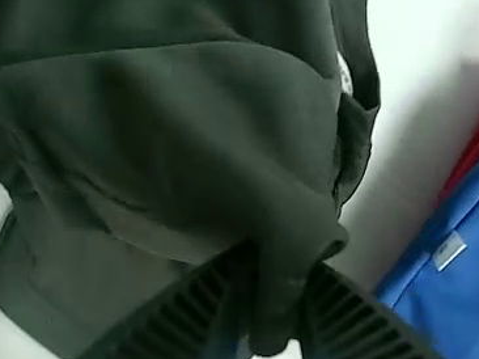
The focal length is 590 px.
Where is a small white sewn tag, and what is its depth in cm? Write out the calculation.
Position in the image: (454, 245)
Opposite edges: (435, 264), (461, 237)
Apparent size = sqrt((461 - 435)**2 + (264 - 237)**2) = 37 px
Physical size ~ 1.4 cm
Distance = focal length * physical size / apparent size = 590 * 1.4 / 37 = 22.3 cm
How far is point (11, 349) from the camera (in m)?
0.25
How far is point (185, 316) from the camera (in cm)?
10.8
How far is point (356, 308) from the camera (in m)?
0.11
